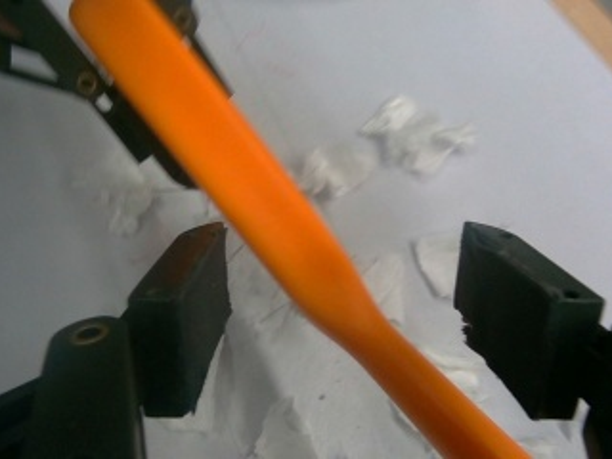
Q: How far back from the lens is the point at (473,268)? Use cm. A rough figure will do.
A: about 9cm
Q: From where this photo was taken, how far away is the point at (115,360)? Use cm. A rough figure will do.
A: about 6cm
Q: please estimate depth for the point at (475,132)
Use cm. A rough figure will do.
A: about 29cm
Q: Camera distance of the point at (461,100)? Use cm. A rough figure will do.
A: about 30cm
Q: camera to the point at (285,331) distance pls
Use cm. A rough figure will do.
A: about 21cm
